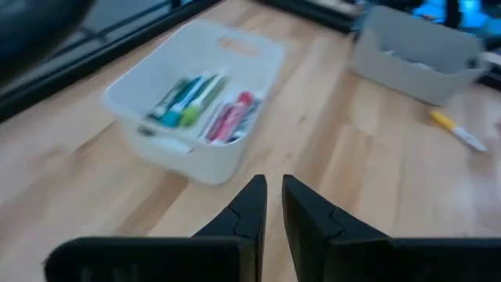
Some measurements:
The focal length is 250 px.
With respect to the gripper tips, the lateral displacement of the white tray at (x=196, y=117) is 8.3 cm left.
The fingertips would come level with the white tray at (x=196, y=117) after a forward move of 22.2 cm.
